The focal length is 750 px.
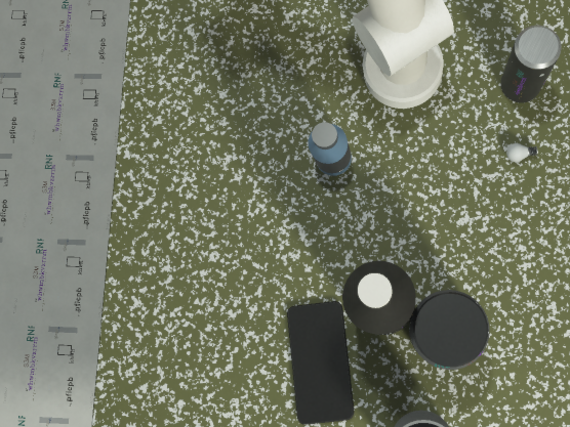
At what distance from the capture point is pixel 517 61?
2.784 feet

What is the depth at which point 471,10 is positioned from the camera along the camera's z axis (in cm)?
99.2

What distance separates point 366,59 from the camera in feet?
3.173

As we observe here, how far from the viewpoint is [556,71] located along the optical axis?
96.1cm

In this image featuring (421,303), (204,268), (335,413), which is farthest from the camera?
(204,268)

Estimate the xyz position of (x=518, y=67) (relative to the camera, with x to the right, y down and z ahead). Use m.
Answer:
(0.273, -0.172, 0.856)

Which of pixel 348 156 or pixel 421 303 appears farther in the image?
pixel 348 156

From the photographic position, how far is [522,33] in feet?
2.759

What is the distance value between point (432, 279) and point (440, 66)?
10.82 inches

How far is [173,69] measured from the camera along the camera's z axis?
104.5cm

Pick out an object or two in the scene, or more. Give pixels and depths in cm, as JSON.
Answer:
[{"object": "phone", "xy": [320, 363], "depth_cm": 93.9}, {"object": "bottle", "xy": [329, 148], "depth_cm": 88.5}, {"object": "can", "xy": [530, 62], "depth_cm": 83.3}]

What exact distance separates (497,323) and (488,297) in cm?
3.4

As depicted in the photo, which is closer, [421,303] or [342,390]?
[421,303]

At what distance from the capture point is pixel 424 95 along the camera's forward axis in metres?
0.951

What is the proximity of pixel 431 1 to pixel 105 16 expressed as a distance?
4.165 ft

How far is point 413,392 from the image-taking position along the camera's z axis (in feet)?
3.026

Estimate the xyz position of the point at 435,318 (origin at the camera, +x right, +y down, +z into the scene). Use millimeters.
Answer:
(161, 114, 791)

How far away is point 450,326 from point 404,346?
0.156m
